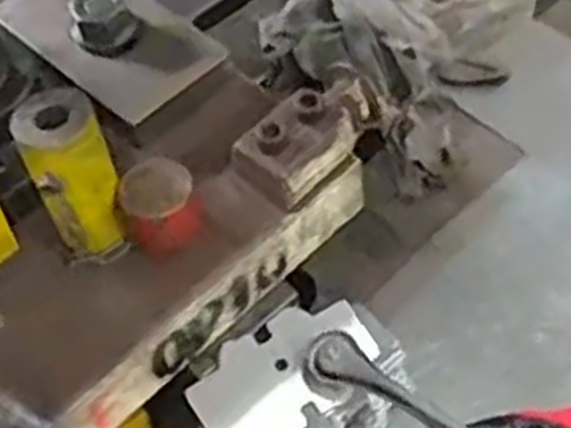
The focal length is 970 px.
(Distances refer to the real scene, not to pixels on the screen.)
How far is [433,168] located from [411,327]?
141 millimetres

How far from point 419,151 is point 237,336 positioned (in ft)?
0.761

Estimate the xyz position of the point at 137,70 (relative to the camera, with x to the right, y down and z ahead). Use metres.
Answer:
(-0.091, -0.089, 0.605)

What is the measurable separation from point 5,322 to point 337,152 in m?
0.201

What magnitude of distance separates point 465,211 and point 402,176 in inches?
2.13

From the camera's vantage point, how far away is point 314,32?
79.0cm

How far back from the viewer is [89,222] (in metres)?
0.529

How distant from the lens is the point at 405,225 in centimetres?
71.6

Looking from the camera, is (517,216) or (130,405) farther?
(517,216)

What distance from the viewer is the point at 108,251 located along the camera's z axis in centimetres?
55.9

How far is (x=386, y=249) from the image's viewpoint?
0.710 metres

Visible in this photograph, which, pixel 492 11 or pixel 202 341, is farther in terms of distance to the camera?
pixel 492 11

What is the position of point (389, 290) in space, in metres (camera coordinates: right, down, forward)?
(0.073, 0.053, 0.680)

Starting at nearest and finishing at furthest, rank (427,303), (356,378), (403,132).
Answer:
(356,378) → (427,303) → (403,132)

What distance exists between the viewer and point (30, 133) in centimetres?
48.7

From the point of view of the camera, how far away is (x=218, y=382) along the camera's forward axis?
21.95 inches

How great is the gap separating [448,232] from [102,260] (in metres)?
0.259

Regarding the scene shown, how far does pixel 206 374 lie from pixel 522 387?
0.658 feet

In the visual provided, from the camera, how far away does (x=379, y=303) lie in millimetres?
675

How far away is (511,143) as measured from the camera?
2.432 feet

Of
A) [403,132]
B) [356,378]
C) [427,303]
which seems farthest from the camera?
[403,132]

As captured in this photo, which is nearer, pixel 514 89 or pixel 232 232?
pixel 232 232

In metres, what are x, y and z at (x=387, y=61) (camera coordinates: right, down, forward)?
(0.082, -0.122, 0.765)
